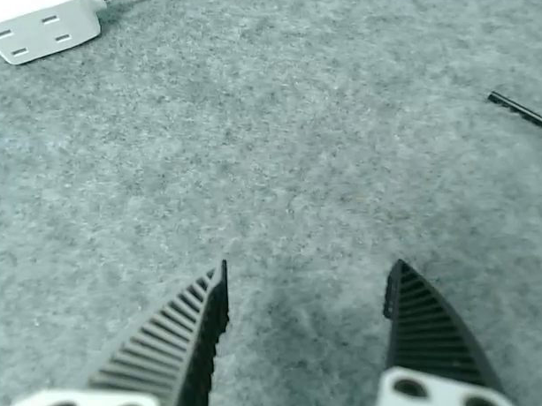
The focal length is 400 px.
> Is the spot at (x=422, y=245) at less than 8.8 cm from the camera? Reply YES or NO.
NO
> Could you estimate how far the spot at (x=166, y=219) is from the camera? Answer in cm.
The camera is 17.0 cm from the spot at (x=166, y=219).
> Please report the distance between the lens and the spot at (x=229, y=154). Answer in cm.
Around 18.1 cm.
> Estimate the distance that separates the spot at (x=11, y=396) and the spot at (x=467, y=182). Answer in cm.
The distance is about 19.9 cm.
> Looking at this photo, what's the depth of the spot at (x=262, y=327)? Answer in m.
0.153 m from the camera.
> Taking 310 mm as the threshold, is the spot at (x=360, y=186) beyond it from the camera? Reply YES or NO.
NO
